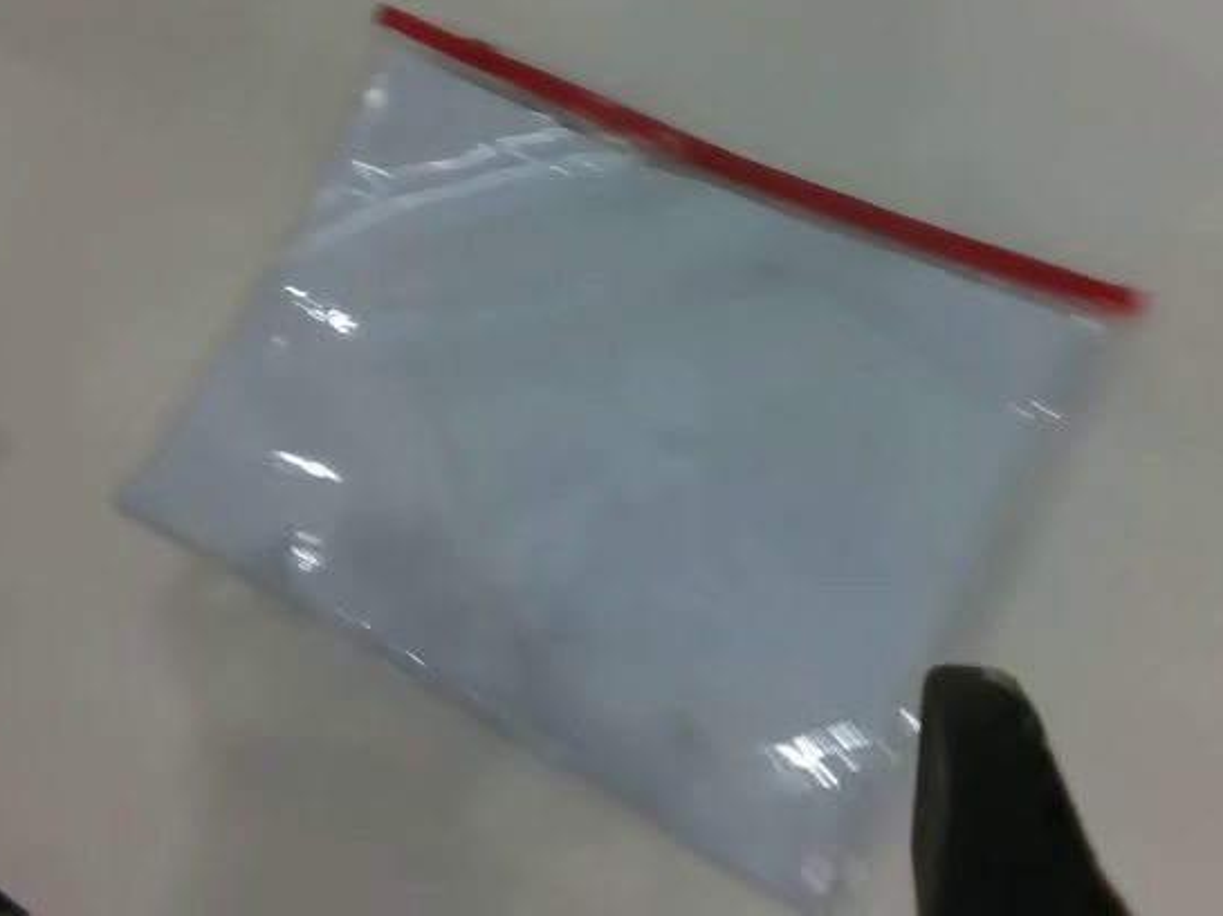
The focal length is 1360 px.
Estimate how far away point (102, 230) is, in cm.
58.0
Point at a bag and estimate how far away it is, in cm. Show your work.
Pixel: (636, 443)
Edges: (477, 713), (751, 159)
Apparent size = √((751 − 477)² + (713 − 159)²) = 618 px
Physical size ≈ 23.0 cm
Depth = focal length × physical size / apparent size = 1360 × 23.0 / 618 = 50.6 cm
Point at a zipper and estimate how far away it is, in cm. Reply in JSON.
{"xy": [768, 178], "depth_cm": 52.2}
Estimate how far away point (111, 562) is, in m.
0.519
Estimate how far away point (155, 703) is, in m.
0.491
